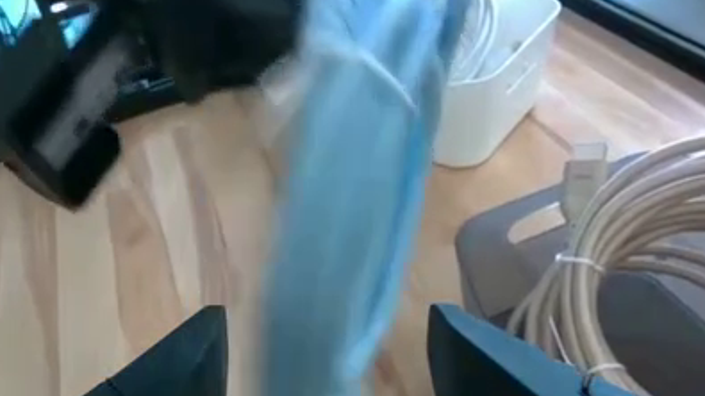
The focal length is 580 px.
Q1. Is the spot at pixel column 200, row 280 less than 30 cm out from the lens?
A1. No.

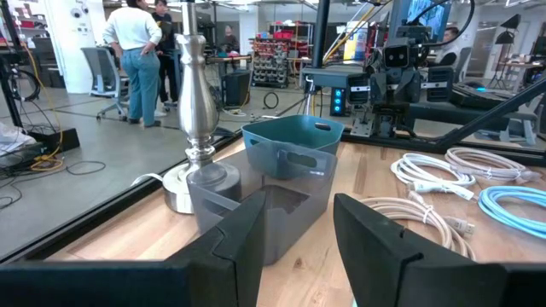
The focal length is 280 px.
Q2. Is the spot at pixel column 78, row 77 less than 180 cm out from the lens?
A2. No.

